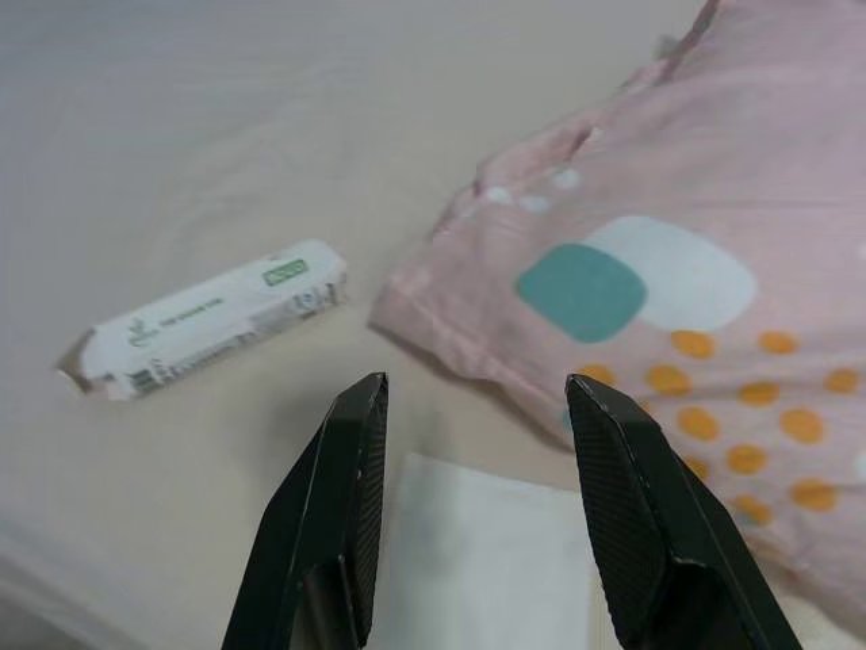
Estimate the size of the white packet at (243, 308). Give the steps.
Physical size ≈ 15.9 cm
Opposite edges: (72, 380), (345, 266)
Size in pixels = √((345 − 72)² + (380 − 266)²) = 296 px
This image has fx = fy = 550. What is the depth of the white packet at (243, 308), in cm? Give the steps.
Depth = focal length × physical size / size in pixels = 550 × 15.9 / 296 = 29.5 cm
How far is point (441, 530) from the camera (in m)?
0.29
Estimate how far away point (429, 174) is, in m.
0.41
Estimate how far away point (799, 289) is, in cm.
23.9
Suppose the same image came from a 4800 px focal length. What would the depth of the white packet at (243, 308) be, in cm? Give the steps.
Depth = focal length × physical size / size in pixels = 4800 × 15.9 / 296 = 257.8 cm
